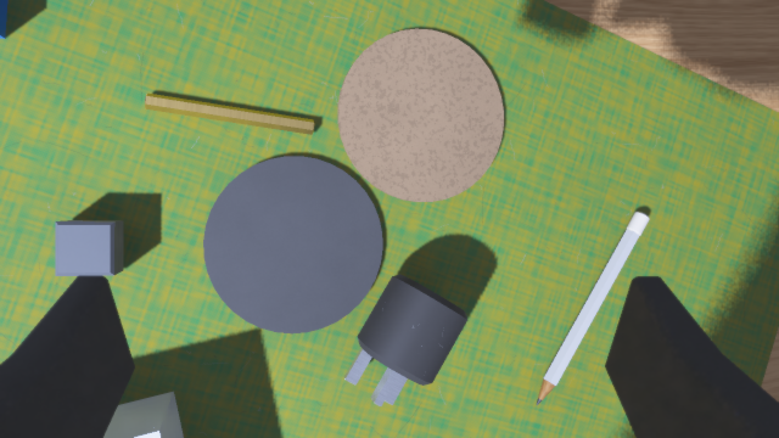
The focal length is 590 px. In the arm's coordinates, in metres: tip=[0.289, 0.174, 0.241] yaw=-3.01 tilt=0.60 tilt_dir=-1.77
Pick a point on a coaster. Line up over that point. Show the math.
Coaster: pixel (292, 245)
Where the gripper would land if lowered straight down: (284, 245)
Error right in the picture ~ 0.004 m
Error up in the picture ~ 0.000 m
Picture right, in the arm's axes = (cos(yaw), sin(yaw)) = (cos(-3.01), sin(-3.01)) = (-0.991, -0.131)
Picture up, in the arm's axes = (-sin(yaw), cos(yaw)) = (0.131, -0.991)
Move = error right * picture right + error up * picture up = 0.004 * (-0.991, -0.131) + 0.000 * (0.131, -0.991) = (-0.004, -0.001) m
Target = tip + move = (0.289, 0.174) + (-0.004, -0.001) = (0.285, 0.173) m
Length of the move = sqrt((-0.004)**2 + (-0.001)**2) = 0.004 m
Lined up before moving (within 0.02 m)? 0.004 < 0.02, so yes
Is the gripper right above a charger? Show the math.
Charger: pixel (407, 337)
Where the gripper would land if lowered straight down: (284, 245)
Error right in the picture ~ 0.052 m
Error up in the picture ~ -0.040 m
Picture right, in the arm's axes = (cos(yaw), sin(yaw)) = (cos(-3.01), sin(-3.01)) = (-0.991, -0.131)
Picture up, in the arm's axes = (-sin(yaw), cos(yaw)) = (0.131, -0.991)
Move = error right * picture right + error up * picture up = 0.052 * (-0.991, -0.131) + (-0.040) * (0.131, -0.991) = (-0.057, 0.033) m
Target = tip + move = (0.289, 0.174) + (-0.057, 0.033) = (0.232, 0.207) m
Length of the move = sqrt((-0.057)**2 + 0.033**2) = 0.066 m
Lined up (within 0.02 m)? 0.066 >= 0.02, so no
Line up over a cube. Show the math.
Cube: pixel (89, 247)
Where the gripper would land if lowered straight down: (284, 245)
Error right in the picture ~ -0.085 m
Error up in the picture ~ 0.001 m
Picture right, in the arm's axes = (cos(yaw), sin(yaw)) = (cos(-3.01), sin(-3.01)) = (-0.991, -0.131)
Picture up, in the arm's axes = (-sin(yaw), cos(yaw)) = (0.131, -0.991)
Move = error right * picture right + error up * picture up = -0.085 * (-0.991, -0.131) + 0.001 * (0.131, -0.991) = (0.084, 0.010) m
Target = tip + move = (0.289, 0.174) + (0.084, 0.010) = (0.373, 0.184) m
Length of the move = sqrt(0.084**2 + 0.010**2) = 0.085 m
Lined up before moving (within 0.02 m)? 0.085 >= 0.02, so no
